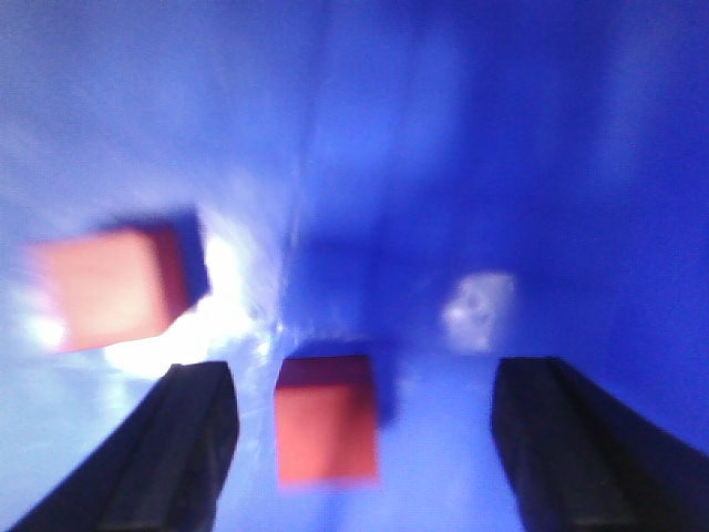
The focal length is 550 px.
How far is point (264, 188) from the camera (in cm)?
23.3
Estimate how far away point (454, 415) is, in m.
0.25
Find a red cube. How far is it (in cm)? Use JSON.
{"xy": [326, 398], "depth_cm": 20.5}
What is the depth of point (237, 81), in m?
0.23
